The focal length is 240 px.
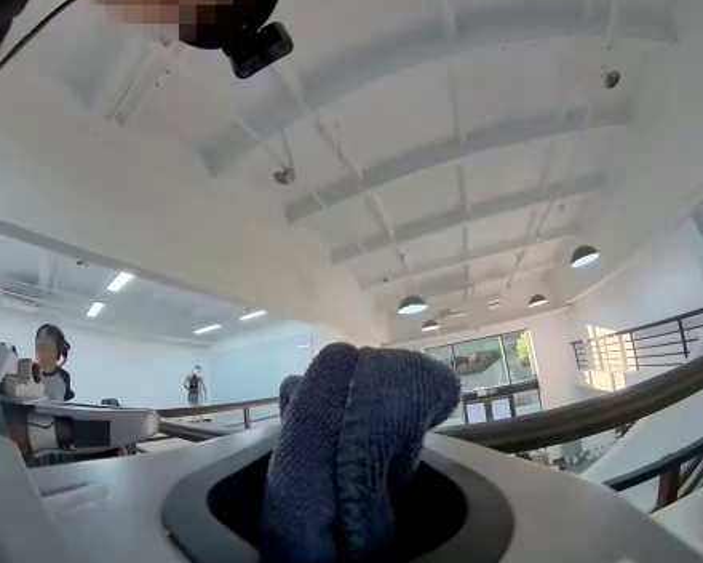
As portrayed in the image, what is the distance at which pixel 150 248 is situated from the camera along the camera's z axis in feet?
5.620

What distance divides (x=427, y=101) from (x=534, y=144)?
5.799 feet

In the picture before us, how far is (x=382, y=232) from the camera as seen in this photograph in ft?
14.734

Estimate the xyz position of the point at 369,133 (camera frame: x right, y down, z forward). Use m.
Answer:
(0.214, -1.706, 2.610)

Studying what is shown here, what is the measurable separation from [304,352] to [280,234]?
3.409 metres

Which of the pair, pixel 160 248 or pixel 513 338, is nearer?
pixel 160 248

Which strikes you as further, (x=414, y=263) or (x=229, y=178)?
(x=414, y=263)

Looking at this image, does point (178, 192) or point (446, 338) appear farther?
point (446, 338)

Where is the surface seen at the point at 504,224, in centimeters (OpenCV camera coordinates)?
(296.5, -116.7, 429.8)

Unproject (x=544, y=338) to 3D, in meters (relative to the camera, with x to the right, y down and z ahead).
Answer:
(5.387, 1.431, 5.594)

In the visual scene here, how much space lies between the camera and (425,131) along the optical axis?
264.5 centimetres

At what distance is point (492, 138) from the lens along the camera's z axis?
2.594 metres

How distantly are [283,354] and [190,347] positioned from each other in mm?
3462

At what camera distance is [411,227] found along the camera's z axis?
14.197 feet

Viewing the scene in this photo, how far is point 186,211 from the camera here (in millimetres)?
2143

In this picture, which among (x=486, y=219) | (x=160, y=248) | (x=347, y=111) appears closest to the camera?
(x=160, y=248)

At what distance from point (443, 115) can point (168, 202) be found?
3019 millimetres

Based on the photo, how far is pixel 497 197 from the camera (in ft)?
12.319

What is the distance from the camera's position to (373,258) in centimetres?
519.3

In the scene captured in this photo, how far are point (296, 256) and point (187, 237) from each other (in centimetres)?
189.3

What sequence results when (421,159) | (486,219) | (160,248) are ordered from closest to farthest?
(160,248), (421,159), (486,219)

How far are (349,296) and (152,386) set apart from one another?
6145mm

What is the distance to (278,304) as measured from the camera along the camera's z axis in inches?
125.31
